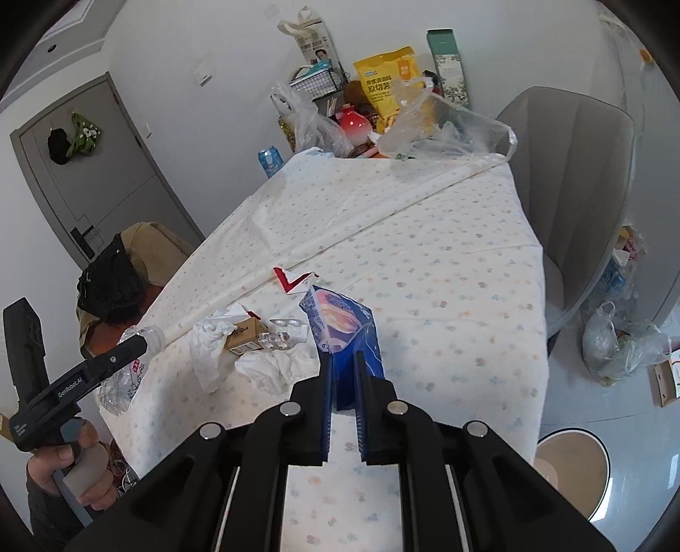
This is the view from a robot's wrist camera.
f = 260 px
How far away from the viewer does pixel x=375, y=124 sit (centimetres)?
69.6 centimetres.
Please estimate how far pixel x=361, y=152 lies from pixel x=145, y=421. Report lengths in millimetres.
792 millimetres.
